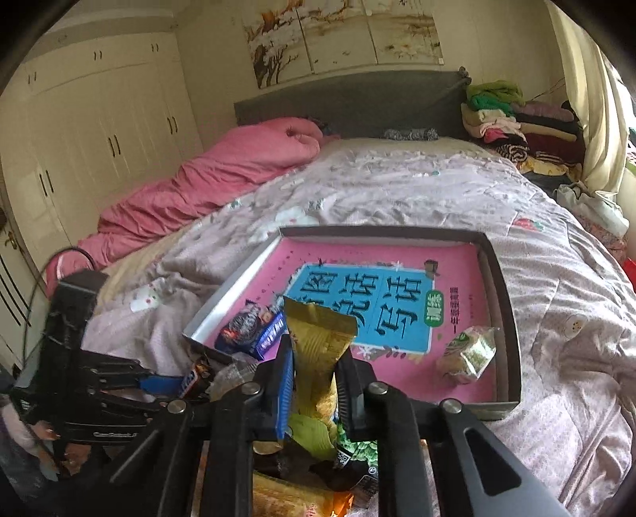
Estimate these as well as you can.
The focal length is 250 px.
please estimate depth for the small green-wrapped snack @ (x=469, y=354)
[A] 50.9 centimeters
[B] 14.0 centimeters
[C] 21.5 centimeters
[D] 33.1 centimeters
B
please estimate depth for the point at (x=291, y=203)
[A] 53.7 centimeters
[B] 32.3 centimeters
A
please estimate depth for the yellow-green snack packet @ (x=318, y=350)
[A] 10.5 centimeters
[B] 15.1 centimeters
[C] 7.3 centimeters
A
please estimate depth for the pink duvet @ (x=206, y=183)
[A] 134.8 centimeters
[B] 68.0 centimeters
B
